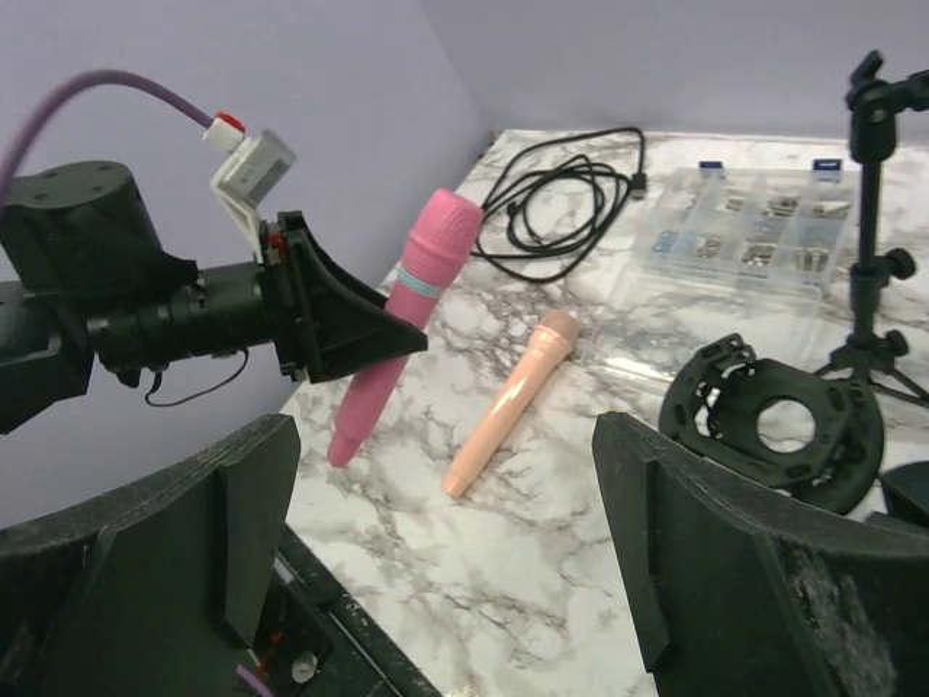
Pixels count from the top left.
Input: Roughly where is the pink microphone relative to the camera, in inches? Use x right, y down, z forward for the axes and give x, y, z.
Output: (-0.7, -3.0, 15.0)
